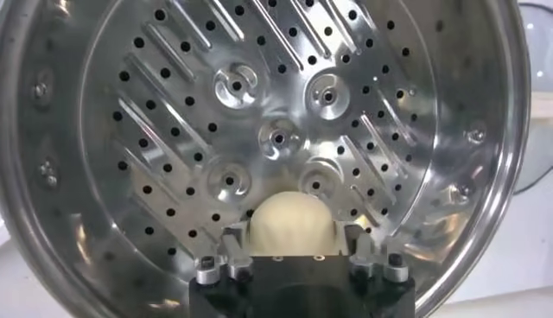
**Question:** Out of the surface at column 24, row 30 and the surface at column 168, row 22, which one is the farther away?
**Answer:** surface at column 168, row 22

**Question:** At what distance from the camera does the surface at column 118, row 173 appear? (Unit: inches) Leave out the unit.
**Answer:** 8.0

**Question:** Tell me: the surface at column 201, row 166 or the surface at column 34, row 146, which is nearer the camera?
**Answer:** surface at column 34, row 146

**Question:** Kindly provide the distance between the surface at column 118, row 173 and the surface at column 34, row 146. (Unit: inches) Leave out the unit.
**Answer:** 2.2

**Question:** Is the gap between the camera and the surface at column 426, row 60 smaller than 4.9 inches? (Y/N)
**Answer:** N

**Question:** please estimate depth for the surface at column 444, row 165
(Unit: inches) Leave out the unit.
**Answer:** 9.4

